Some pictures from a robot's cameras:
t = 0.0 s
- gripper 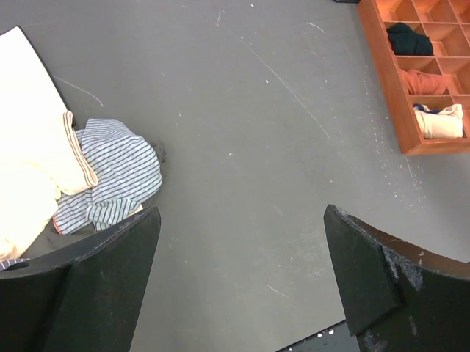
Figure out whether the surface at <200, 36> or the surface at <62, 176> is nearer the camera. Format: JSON {"estimate": "surface at <62, 176>"}
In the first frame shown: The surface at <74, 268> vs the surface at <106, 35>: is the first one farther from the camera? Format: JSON {"estimate": false}
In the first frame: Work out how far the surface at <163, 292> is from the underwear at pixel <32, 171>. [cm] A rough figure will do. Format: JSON {"estimate_cm": 24}
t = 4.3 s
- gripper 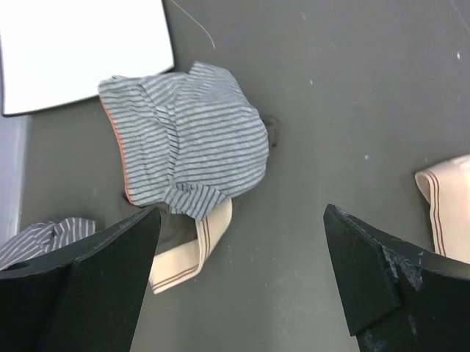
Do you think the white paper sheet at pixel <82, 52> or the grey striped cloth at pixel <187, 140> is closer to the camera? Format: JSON {"estimate": "grey striped cloth"}
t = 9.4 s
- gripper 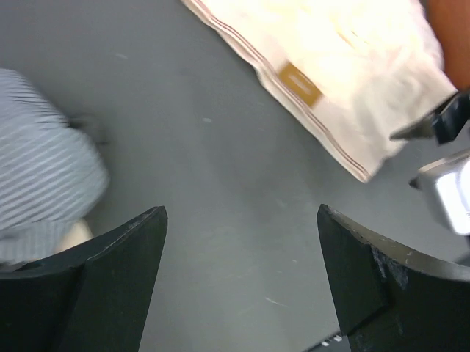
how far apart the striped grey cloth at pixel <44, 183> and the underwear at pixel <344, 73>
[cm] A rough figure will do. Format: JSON {"estimate_cm": 33}
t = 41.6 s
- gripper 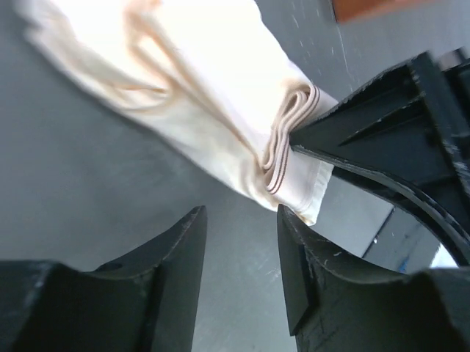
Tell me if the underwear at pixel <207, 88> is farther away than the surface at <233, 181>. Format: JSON {"estimate": false}
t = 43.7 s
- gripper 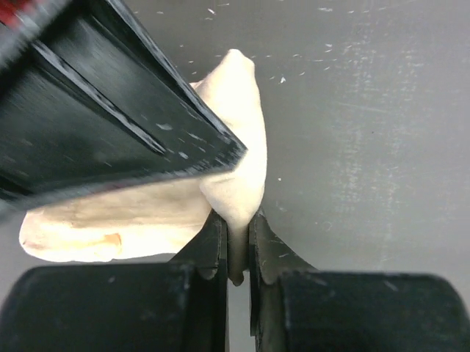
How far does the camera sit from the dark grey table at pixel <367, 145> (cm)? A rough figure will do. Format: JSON {"estimate_cm": 15}
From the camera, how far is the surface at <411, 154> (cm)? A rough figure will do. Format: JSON {"estimate_cm": 15}
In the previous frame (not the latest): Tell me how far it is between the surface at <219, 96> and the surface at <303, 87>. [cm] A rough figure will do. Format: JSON {"estimate_cm": 6}
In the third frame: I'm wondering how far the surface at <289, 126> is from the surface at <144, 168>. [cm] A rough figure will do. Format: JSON {"estimate_cm": 17}
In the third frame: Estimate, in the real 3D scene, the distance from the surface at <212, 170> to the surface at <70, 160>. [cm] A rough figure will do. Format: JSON {"estimate_cm": 13}
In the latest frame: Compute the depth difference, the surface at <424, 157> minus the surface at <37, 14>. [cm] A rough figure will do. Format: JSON {"estimate_cm": 8}
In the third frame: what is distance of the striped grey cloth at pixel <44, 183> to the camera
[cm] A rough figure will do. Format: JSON {"estimate_cm": 23}
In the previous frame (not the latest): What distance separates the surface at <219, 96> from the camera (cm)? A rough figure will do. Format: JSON {"estimate_cm": 15}
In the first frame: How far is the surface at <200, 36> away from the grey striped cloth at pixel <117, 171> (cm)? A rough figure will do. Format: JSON {"estimate_cm": 31}
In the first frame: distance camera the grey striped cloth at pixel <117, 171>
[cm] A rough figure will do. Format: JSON {"estimate_cm": 38}
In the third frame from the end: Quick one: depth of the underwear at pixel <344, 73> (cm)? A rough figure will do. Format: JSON {"estimate_cm": 34}
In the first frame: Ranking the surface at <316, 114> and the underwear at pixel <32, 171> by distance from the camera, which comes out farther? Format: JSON {"estimate": "surface at <316, 114>"}
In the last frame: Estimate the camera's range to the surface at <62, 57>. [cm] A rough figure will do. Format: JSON {"estimate_cm": 8}
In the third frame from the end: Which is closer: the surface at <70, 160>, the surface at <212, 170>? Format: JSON {"estimate": "surface at <70, 160>"}
